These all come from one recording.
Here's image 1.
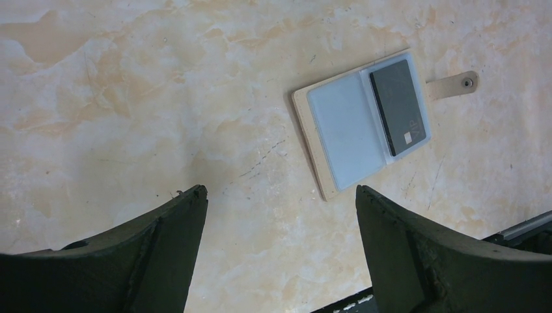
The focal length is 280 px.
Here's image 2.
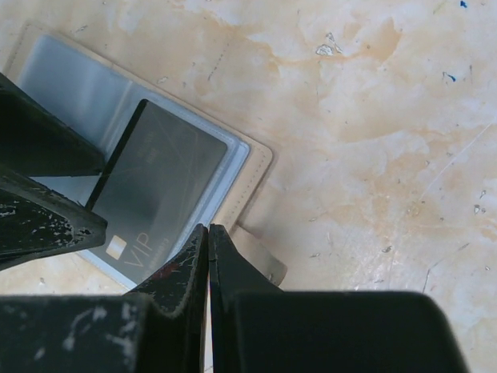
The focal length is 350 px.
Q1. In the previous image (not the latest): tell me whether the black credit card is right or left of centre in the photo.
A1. right

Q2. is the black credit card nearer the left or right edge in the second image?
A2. left

